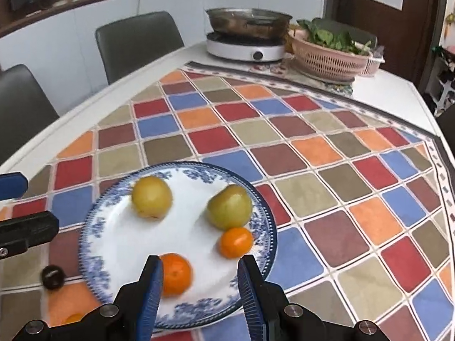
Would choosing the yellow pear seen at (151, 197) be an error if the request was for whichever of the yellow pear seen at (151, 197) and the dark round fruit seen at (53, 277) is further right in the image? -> no
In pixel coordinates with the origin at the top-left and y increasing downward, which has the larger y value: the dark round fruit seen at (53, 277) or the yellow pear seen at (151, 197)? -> the dark round fruit
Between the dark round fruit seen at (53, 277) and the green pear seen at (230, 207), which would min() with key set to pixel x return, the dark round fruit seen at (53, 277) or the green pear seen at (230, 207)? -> the dark round fruit
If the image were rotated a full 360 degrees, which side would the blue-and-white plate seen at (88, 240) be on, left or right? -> left
